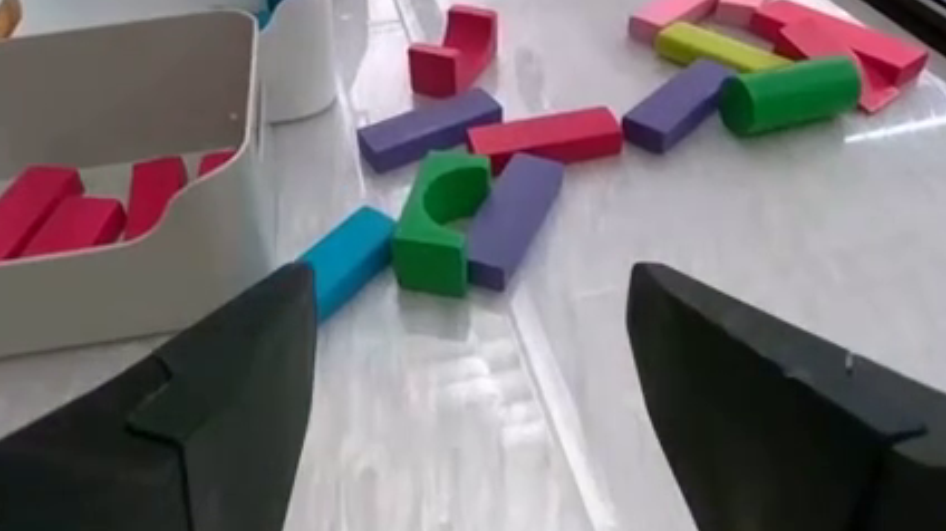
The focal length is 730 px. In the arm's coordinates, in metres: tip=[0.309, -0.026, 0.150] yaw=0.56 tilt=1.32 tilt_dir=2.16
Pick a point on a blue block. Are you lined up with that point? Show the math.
Blue block: at (349, 257)
Where the gripper would land, going straight down: below the picture
Gap right in the picture: about -0.046 m
Gap up in the picture: about 0.154 m
Picture right, in the arm's axes = (cos(yaw), sin(yaw)) = (cos(0.56), sin(0.56)) = (0.847, 0.531)
Picture up, in the arm's axes = (-sin(yaw), cos(yaw)) = (-0.531, 0.847)
Move = gap right * picture right + gap up * picture up = -0.046 * (0.847, 0.531) + 0.154 * (-0.531, 0.847) = (-0.121, 0.106) m
New position = tip + move = (0.309, -0.026) + (-0.121, 0.106) = (0.188, 0.080) m
Length of the move = sqrt((-0.121)^2 + 0.106^2) = 0.161 m
Lined up (within 0.02 m)? 0.161 >= 0.02, so no
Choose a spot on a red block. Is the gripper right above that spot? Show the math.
Red block: at (572, 137)
Where the gripper would land, going straight down: below the picture
Gap right in the picture: about 0.061 m
Gap up in the picture: about 0.227 m
Picture right, in the arm's axes = (cos(yaw), sin(yaw)) = (cos(0.56), sin(0.56)) = (0.847, 0.531)
Picture up, in the arm's axes = (-sin(yaw), cos(yaw)) = (-0.531, 0.847)
Move = gap right * picture right + gap up * picture up = 0.061 * (0.847, 0.531) + 0.227 * (-0.531, 0.847) = (-0.069, 0.225) m
New position = tip + move = (0.309, -0.026) + (-0.069, 0.225) = (0.240, 0.199) m
Length of the move = sqrt((-0.069)^2 + 0.225^2) = 0.235 m
Lined up (within 0.02 m)? 0.235 >= 0.02, so no
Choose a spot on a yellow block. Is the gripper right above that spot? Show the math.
Yellow block: at (686, 41)
Where the gripper would land, going straight down: below the picture
Gap right in the picture: about 0.143 m
Gap up in the picture: about 0.315 m
Picture right, in the arm's axes = (cos(yaw), sin(yaw)) = (cos(0.56), sin(0.56)) = (0.847, 0.531)
Picture up, in the arm's axes = (-sin(yaw), cos(yaw)) = (-0.531, 0.847)
Move = gap right * picture right + gap up * picture up = 0.143 * (0.847, 0.531) + 0.315 * (-0.531, 0.847) = (-0.046, 0.343) m
New position = tip + move = (0.309, -0.026) + (-0.046, 0.343) = (0.263, 0.317) m
Length of the move = sqrt((-0.046)^2 + 0.343^2) = 0.346 m
Lined up (within 0.02 m)? 0.346 >= 0.02, so no
